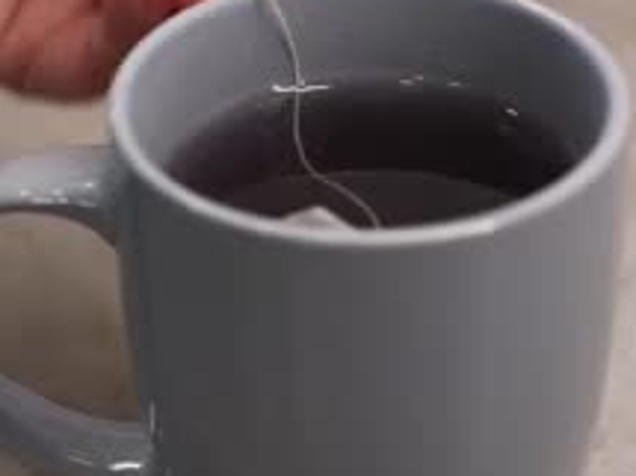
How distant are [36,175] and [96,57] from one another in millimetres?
132

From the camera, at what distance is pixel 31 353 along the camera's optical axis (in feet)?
1.90

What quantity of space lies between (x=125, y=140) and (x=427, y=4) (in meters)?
0.09

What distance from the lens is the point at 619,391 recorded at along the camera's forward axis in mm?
560

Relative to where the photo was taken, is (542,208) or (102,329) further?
(102,329)

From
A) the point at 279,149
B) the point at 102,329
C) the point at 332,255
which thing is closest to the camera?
the point at 332,255

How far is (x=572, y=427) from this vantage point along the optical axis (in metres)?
0.44

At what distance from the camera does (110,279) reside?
2.01ft

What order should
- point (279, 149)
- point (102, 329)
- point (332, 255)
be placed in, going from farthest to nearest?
point (102, 329) > point (279, 149) > point (332, 255)

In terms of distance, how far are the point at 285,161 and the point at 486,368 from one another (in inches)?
3.2

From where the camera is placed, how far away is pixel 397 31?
0.48 m

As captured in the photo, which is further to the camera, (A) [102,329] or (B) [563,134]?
(A) [102,329]

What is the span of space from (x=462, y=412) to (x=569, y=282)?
1.3 inches

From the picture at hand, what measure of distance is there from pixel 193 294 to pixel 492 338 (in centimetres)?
6

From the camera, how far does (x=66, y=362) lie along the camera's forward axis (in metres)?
0.58

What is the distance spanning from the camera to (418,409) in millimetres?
412

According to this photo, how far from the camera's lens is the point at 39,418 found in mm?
483

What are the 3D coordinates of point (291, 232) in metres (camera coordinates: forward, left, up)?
(0.40, 0.01, 0.00)

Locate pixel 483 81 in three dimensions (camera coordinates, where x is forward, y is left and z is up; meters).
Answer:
(0.48, -0.04, 0.04)

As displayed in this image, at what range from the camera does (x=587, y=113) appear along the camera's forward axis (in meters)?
0.44

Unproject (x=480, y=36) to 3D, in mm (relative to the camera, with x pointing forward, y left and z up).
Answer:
(473, -37, 46)

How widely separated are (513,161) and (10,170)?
0.11m
